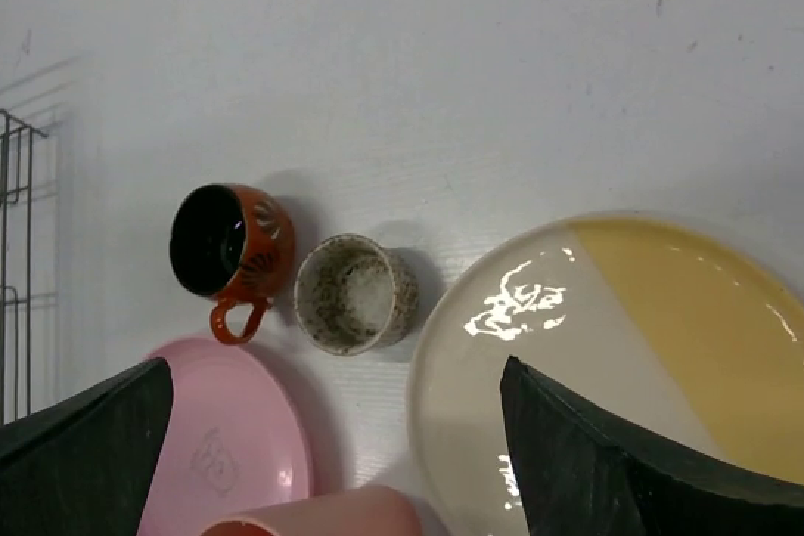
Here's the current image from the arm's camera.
Prompt: Shifting the gripper to the camera's right: is that moving closer to the dark red-orange mug?
Response: no

Prompt: Which half of the picture would contain the part of the pink plate located at column 235, row 454, left or right, after a flip that keeps the left and right edges where they are?
Response: left

Prompt: Which vertical edge of the frame is the closest one to the pink plate located at column 235, row 454, right or left?
Response: left

Prompt: To get the dark red-orange mug out of the picture by the shortest sideways route, do I slide it right or left?
Response: left

